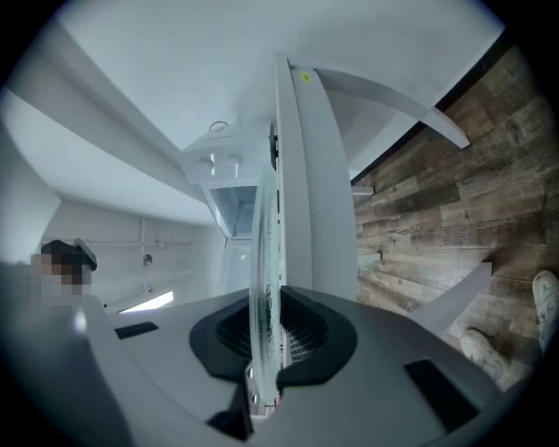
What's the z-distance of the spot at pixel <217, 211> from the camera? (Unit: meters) About 0.468 meters.
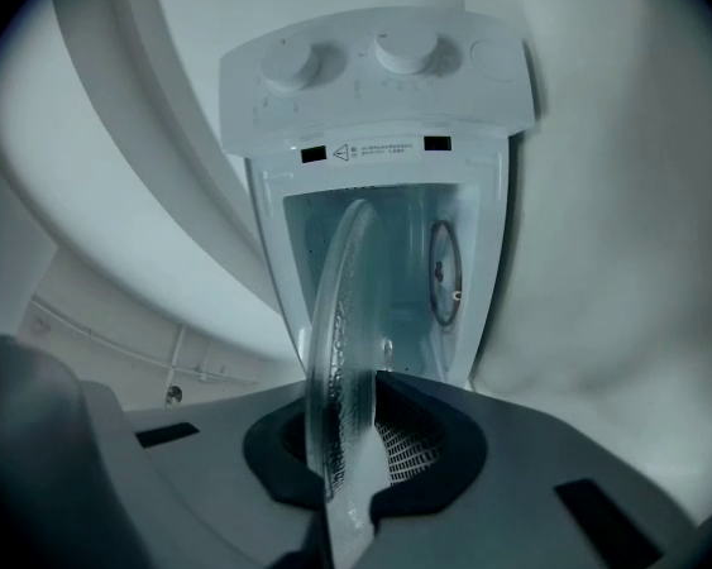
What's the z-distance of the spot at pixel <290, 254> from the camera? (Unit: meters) About 0.192 meters.
